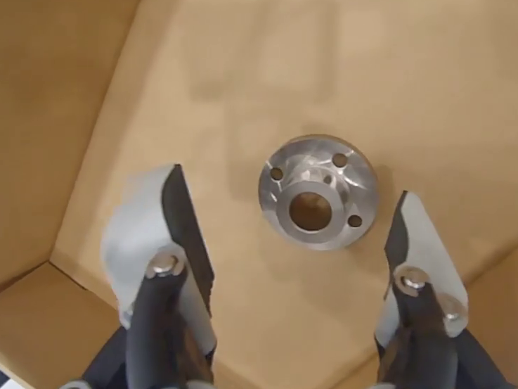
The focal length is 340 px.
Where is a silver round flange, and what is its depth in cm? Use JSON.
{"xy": [318, 202], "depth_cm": 15.2}
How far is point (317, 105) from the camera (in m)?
0.142
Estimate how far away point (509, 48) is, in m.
0.118
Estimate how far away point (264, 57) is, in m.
0.140
